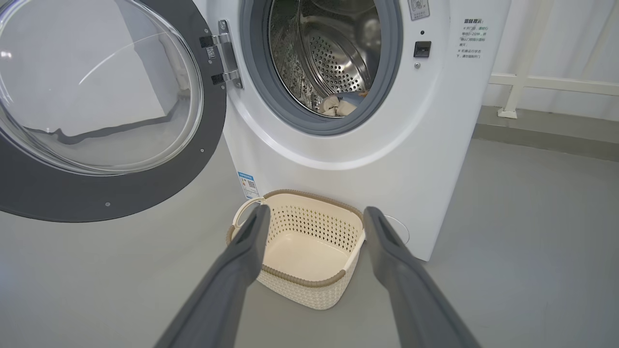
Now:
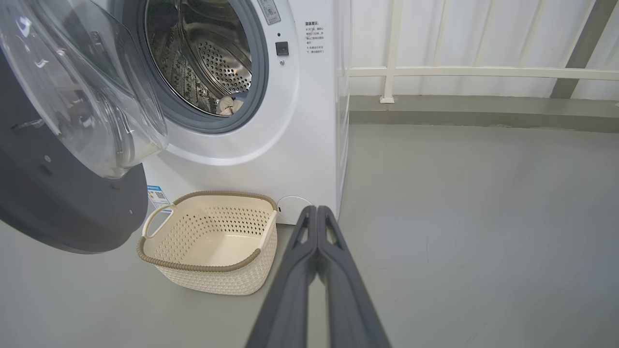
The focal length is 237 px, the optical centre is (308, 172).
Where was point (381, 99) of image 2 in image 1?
[500, 112]
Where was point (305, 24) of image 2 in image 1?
[464, 21]
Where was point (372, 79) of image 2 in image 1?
[492, 87]
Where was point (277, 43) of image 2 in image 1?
[418, 43]
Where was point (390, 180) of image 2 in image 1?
[503, 215]
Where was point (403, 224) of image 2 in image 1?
[520, 277]
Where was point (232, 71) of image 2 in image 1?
[339, 68]
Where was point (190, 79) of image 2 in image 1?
[297, 73]
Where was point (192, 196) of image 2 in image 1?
[281, 193]
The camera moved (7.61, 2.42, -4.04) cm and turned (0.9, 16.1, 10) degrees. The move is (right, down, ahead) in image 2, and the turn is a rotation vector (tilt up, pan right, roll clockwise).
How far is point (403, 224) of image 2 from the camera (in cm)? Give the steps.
Match in image 1: (520, 277)
Lens distortion: too large to triangulate
Depth ~ 61.1 cm
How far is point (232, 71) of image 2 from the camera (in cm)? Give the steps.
Match in image 1: (339, 68)
Lens distortion: small
Without the rotation = (339, 68) rotated by (-0.9, -16.1, -10) degrees = (254, 73)
Parallax in x = 254 - 232 = 22 px
Pixels from centre = 254 - 308 = -54 px
Depth = (focal length * move right - pixels from centre * move ahead) / parallax = (237 * 7.61 - (-54) * (-4.04)) / 22 = (1803.57 - 218.16) / 22 = 1585.41 / 22 = 72.1 cm
